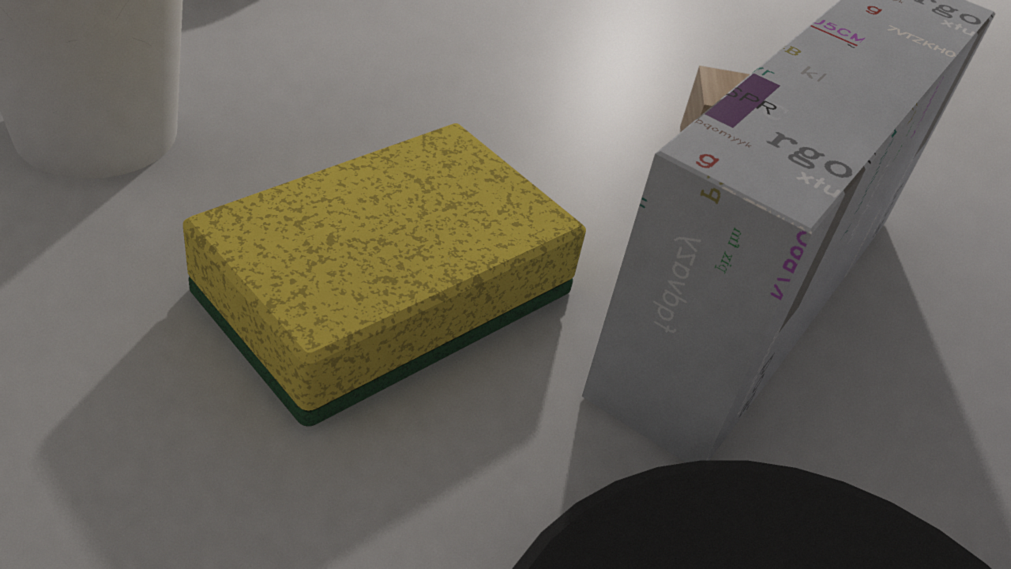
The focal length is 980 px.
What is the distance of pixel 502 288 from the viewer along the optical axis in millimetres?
296

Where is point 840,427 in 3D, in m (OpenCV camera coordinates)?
(0.103, 0.044, 0.302)

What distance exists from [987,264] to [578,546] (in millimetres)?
229

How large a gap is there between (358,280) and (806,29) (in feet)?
0.50

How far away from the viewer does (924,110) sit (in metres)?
0.29

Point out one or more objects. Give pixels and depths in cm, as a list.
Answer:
- box [771, 212]: 22.3 cm

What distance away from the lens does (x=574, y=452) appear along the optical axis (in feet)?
0.92

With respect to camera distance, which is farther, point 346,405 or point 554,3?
point 554,3

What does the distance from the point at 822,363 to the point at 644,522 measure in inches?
4.30

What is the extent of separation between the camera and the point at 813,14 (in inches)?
20.20

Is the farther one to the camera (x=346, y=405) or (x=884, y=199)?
(x=884, y=199)

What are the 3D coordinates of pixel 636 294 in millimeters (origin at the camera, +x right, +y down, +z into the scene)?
(35, 3, 260)

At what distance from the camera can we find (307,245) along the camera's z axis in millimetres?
284

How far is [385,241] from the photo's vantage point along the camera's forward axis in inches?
11.42

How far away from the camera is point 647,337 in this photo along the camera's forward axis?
266mm

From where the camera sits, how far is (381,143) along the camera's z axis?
37.5cm

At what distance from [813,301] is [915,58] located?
0.08 metres
